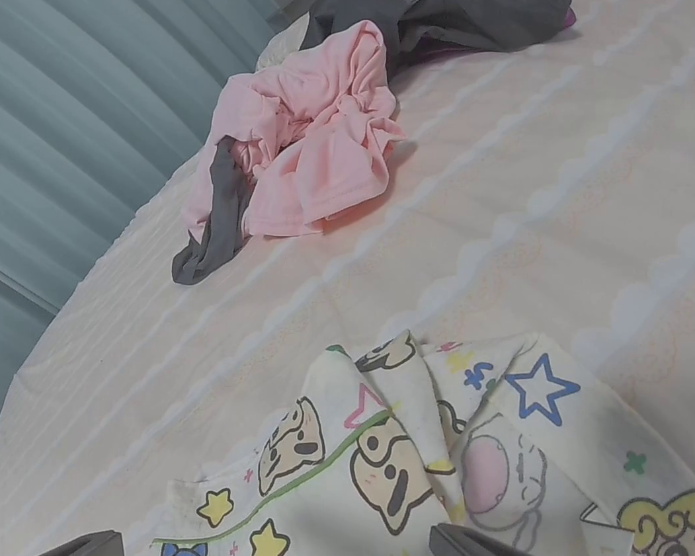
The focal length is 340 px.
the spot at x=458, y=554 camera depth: 6.7 centimeters
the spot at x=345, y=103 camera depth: 35.3 centimeters
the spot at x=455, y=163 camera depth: 25.4 centimeters
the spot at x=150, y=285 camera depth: 45.8 centimeters
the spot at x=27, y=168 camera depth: 99.1 centimeters
